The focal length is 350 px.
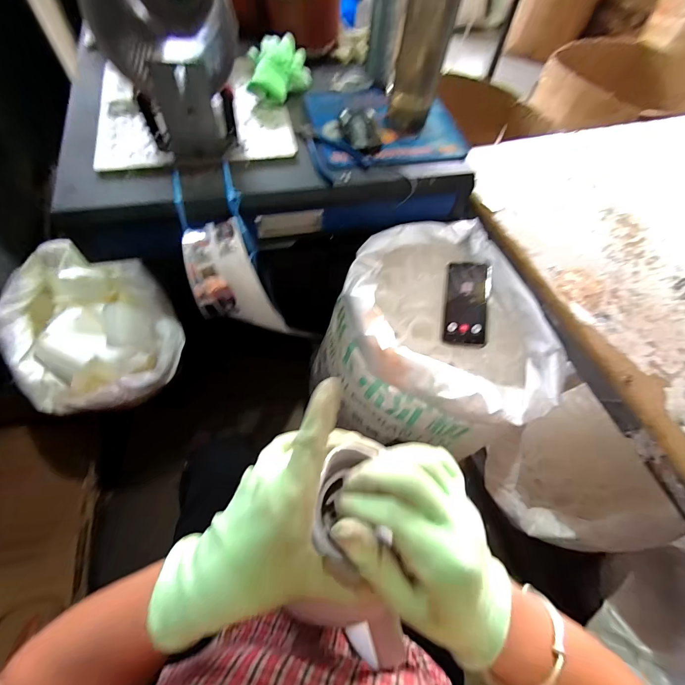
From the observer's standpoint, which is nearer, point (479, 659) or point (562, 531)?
point (479, 659)

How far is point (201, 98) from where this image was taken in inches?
19.13

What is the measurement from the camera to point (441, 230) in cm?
64.3

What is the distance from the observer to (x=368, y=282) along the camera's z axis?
1.814 ft

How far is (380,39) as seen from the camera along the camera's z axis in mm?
653

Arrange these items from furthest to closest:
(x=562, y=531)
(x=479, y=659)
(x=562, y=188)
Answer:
1. (x=562, y=188)
2. (x=562, y=531)
3. (x=479, y=659)

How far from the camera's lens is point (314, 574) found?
8.59 inches

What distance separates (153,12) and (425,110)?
1.573ft

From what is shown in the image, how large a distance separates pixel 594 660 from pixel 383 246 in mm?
543

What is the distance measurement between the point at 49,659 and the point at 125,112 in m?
0.730

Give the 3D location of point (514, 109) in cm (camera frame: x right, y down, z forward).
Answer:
(64.2, -86.8, 129.2)

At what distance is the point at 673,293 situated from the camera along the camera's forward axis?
1.963 ft

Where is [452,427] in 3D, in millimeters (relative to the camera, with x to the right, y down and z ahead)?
(177, 138, 560)

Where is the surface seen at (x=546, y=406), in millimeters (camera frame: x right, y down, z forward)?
(317, 100, 540)

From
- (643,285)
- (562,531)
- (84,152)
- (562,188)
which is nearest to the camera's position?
(84,152)

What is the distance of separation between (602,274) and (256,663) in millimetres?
723

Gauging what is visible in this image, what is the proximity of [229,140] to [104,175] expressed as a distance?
0.201 meters

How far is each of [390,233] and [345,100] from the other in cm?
27.7

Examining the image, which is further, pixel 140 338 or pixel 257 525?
pixel 140 338

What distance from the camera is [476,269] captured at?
2.118ft

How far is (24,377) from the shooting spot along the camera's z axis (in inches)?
26.24

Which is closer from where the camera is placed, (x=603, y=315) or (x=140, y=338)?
(x=603, y=315)

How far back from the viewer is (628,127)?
2.841ft
